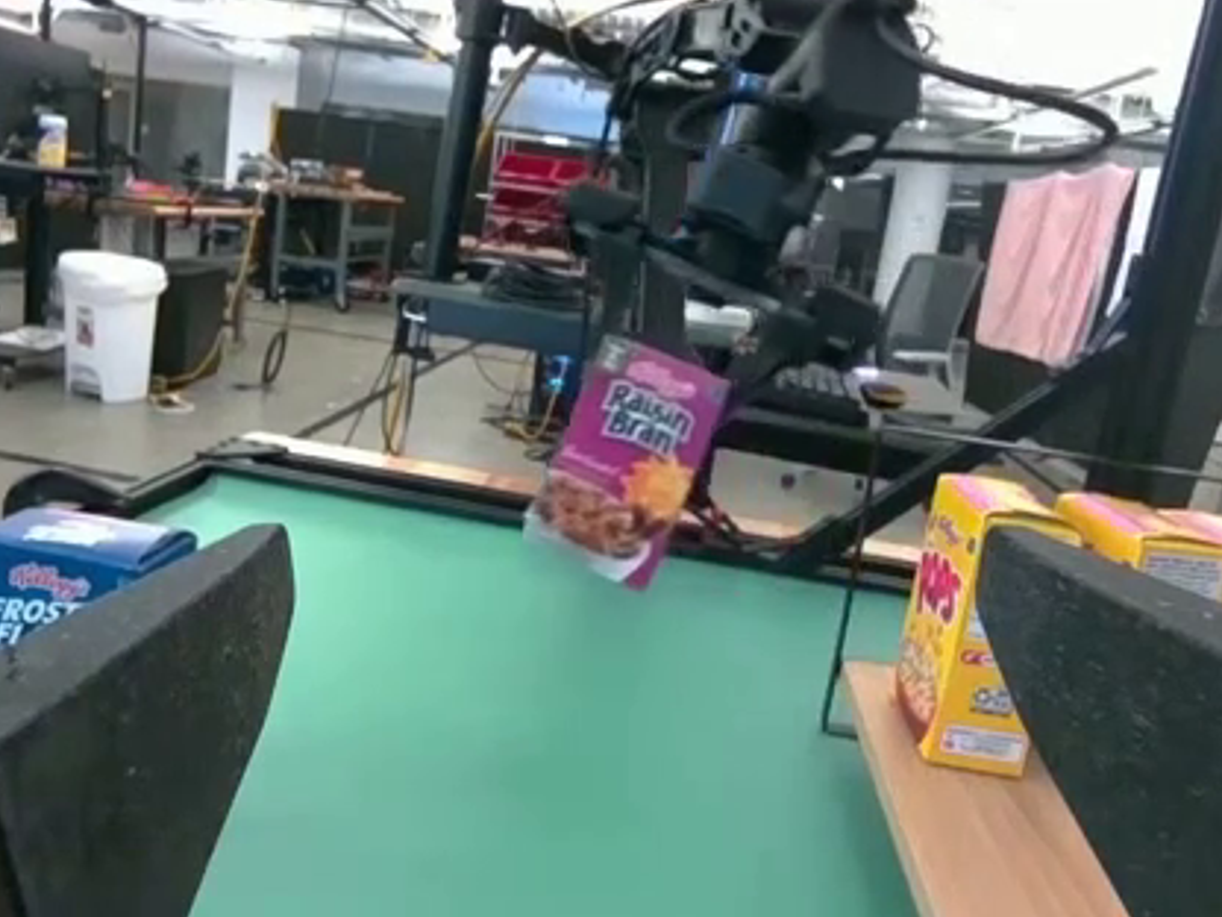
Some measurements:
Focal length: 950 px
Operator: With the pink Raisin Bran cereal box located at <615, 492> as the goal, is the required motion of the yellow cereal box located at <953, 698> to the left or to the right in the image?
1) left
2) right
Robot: 1
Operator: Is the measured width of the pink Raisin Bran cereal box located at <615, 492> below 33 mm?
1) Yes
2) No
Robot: 2
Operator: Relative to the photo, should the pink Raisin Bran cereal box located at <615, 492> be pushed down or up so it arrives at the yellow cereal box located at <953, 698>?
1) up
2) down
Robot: 2
